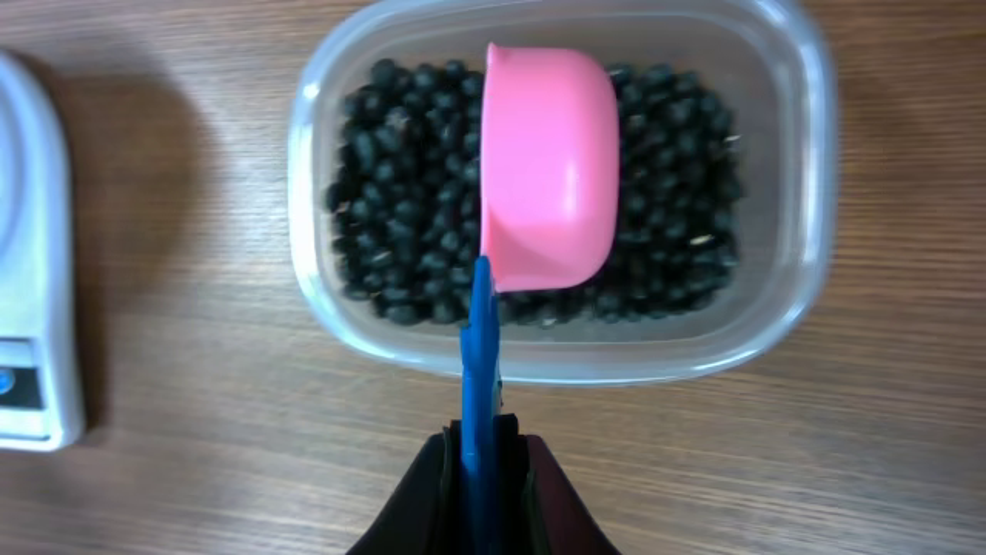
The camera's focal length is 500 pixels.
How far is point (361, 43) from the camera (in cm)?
15.9
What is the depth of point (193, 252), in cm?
25.6
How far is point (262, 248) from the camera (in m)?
0.248
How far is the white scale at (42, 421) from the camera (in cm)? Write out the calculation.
Actual size ≈ 18.8 cm
Edge pixels: (42, 90), (42, 450)
Size in pixels = 450 − 90 = 360 px
Depth = focal length × actual size ÷ size in pixels = 500 × 18.8 ÷ 360 = 26.1 cm
